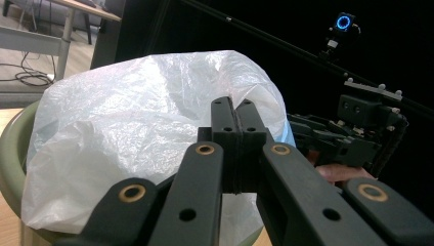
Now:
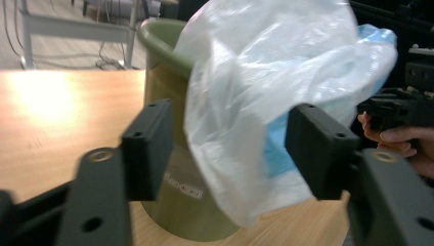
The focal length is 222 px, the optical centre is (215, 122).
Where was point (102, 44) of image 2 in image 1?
[26, 53]
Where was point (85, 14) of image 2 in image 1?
[6, 15]
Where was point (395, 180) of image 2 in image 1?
on the gripper
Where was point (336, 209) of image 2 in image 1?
out of view
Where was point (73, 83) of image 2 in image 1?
out of view
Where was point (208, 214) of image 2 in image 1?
out of view
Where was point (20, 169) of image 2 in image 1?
out of view
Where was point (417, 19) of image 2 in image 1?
[334, 64]
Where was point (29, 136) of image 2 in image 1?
out of view
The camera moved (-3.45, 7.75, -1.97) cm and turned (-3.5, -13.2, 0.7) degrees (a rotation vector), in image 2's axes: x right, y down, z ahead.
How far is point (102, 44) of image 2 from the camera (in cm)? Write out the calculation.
Match in image 1: (26, 53)
Lens distortion: small
With the camera's turn undone = (26, 53) rotated by (3.5, 13.2, -0.7) degrees = (98, 51)
Shift in y = 51 − 44 = 7 px, too small to triangulate
Estimated depth ≈ 252.7 cm
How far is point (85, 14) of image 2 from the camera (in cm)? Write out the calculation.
Match in image 1: (6, 15)
Lens distortion: small
With the camera's turn undone = (6, 15) rotated by (3.5, 13.2, -0.7) degrees = (81, 19)
Shift in y = 19 − 14 = 5 px, too small to triangulate
Estimated depth ≈ 330.7 cm
